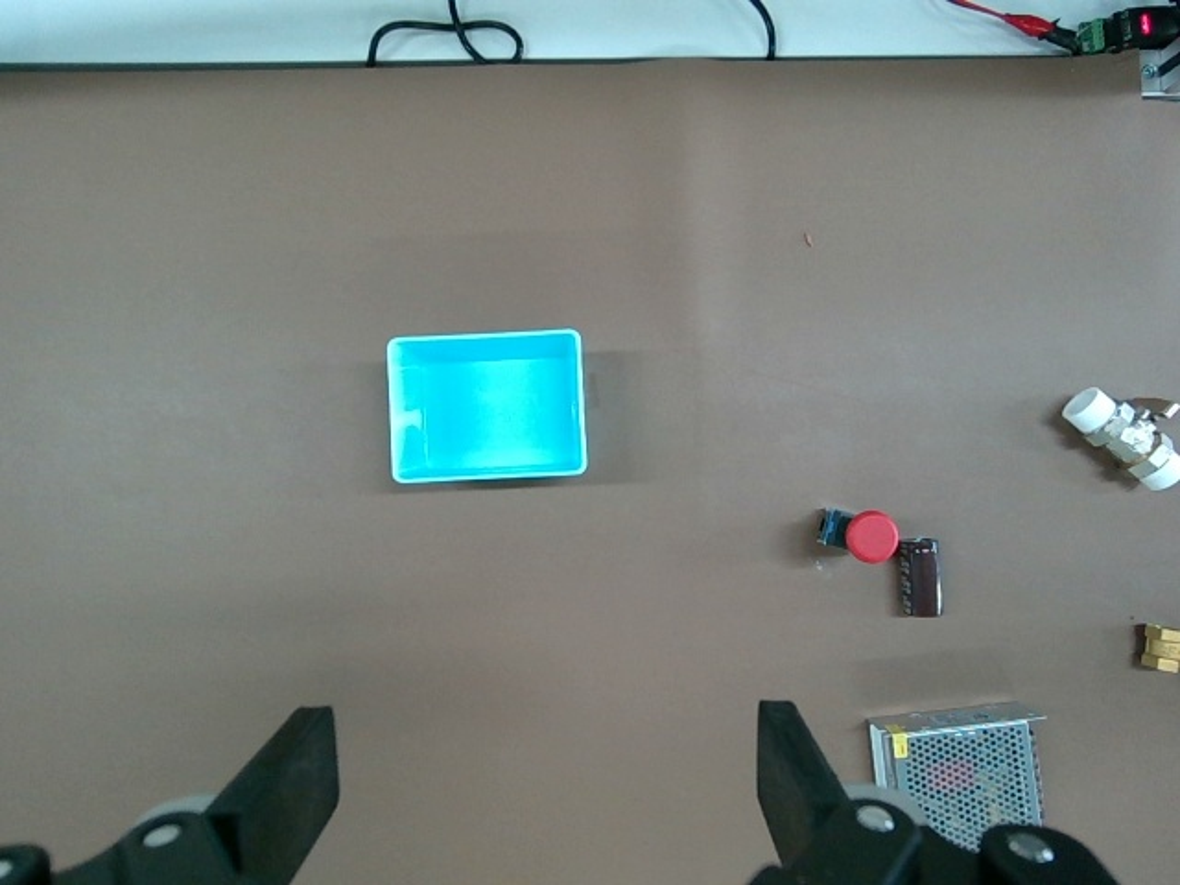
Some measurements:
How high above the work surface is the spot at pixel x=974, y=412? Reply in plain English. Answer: The spot at pixel x=974, y=412 is 0.0 in above the work surface.
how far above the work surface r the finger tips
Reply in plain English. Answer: The fingertips are 16.9 in off the work surface.
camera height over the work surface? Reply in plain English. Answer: The camera is 23.4 in above the work surface.
